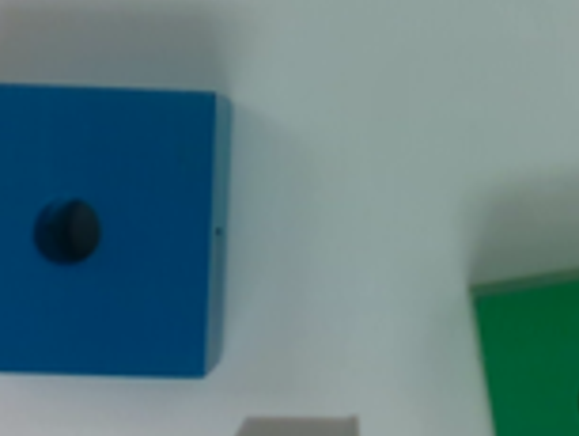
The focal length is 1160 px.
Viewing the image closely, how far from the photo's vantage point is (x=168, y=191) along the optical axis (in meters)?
0.28

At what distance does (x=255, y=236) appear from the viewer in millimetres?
311

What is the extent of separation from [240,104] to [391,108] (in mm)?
40

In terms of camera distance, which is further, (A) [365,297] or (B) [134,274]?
(A) [365,297]

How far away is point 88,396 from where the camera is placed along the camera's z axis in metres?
0.32

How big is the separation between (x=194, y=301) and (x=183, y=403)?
4.2 cm

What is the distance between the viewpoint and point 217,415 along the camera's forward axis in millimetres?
315

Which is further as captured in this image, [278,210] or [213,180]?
[278,210]

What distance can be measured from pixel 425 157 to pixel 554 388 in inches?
2.74

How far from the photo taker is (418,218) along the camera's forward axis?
30.6cm

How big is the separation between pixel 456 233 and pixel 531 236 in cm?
2.0

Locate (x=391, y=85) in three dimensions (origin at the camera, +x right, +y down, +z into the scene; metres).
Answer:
(0.027, -0.035, 0.305)

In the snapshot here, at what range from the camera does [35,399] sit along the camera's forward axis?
12.57 inches

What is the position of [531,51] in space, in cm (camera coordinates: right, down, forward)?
(6.4, -4.4, 30.1)

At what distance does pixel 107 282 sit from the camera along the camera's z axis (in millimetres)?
287

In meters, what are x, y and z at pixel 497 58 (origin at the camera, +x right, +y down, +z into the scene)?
(0.055, -0.042, 0.302)

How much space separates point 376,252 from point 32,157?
90 millimetres

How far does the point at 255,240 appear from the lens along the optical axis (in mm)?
311

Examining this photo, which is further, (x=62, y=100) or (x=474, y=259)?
(x=474, y=259)

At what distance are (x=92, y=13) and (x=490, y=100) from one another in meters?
0.11

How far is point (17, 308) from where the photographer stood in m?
0.29
